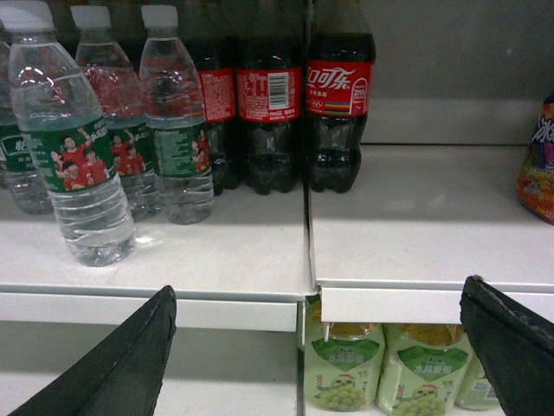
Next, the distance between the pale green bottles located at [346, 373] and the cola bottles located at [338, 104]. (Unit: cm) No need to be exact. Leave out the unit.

32

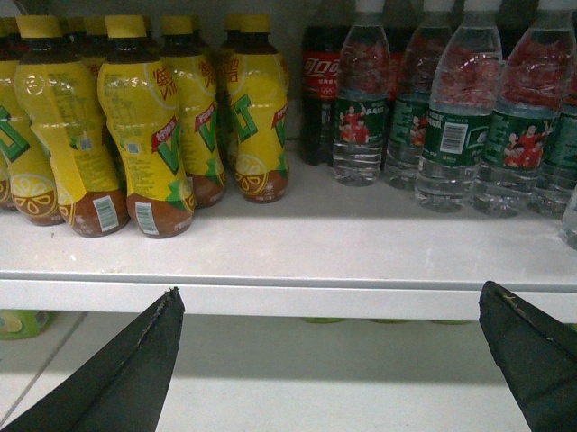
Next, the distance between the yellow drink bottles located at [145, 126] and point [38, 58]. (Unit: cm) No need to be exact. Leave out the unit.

10

